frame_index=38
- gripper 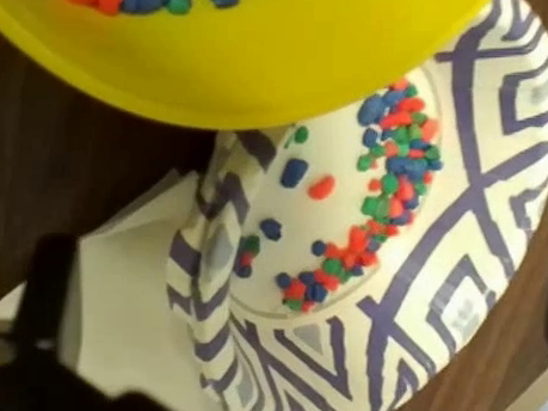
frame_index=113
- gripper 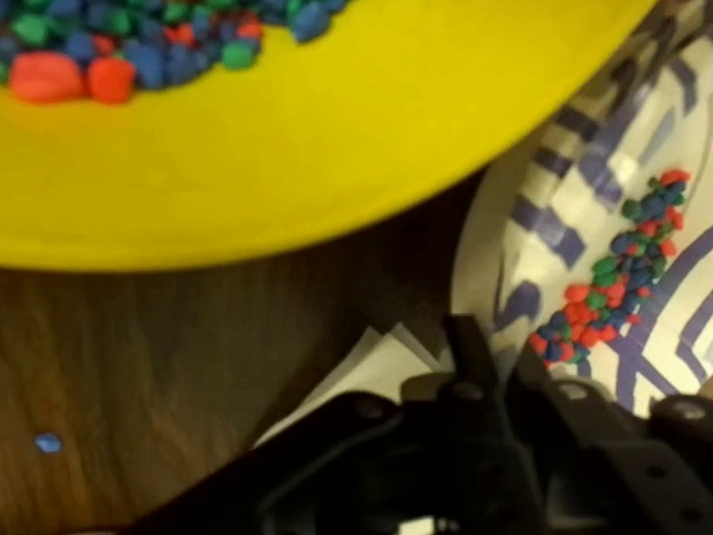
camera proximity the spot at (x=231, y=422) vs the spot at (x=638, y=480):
the spot at (x=638, y=480)
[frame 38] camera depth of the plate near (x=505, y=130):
12.0 in
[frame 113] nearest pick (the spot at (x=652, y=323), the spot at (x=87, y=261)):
the spot at (x=87, y=261)
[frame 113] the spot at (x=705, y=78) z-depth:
5.7 in
